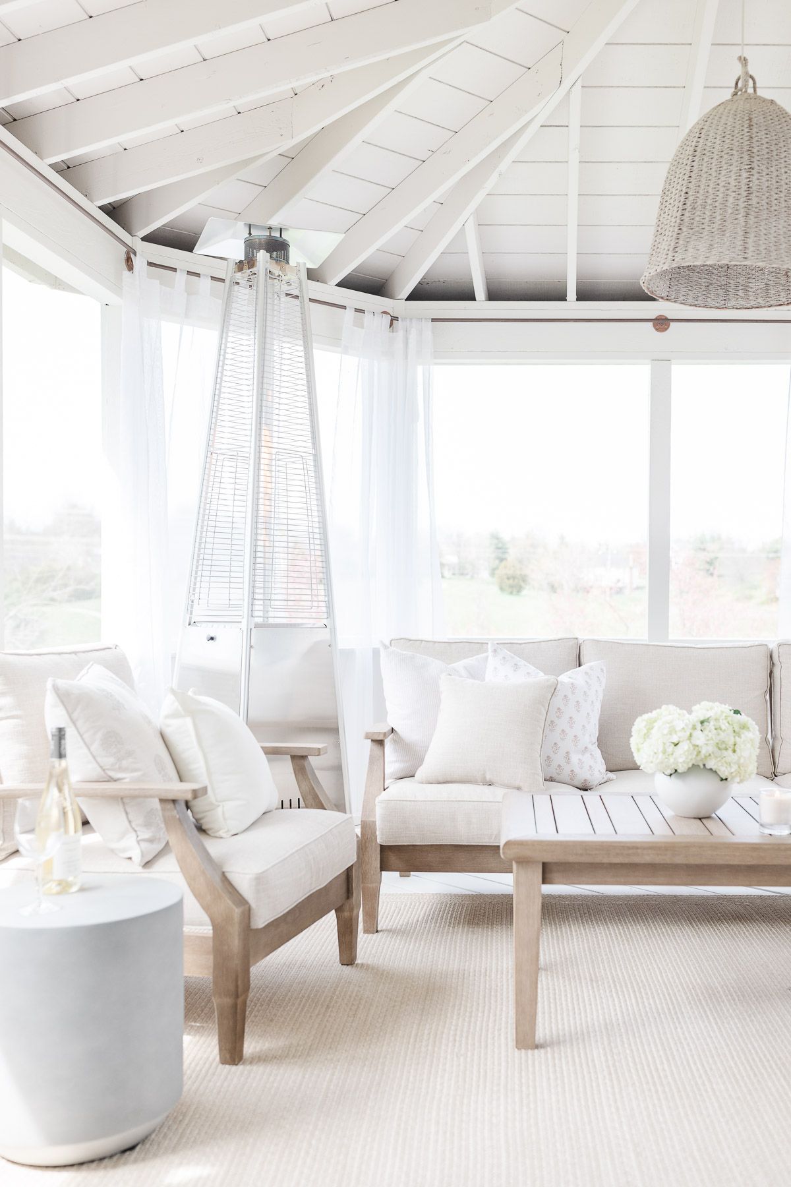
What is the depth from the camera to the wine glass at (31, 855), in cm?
199.1
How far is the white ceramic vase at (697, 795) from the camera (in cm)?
269.1
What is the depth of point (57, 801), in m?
2.02
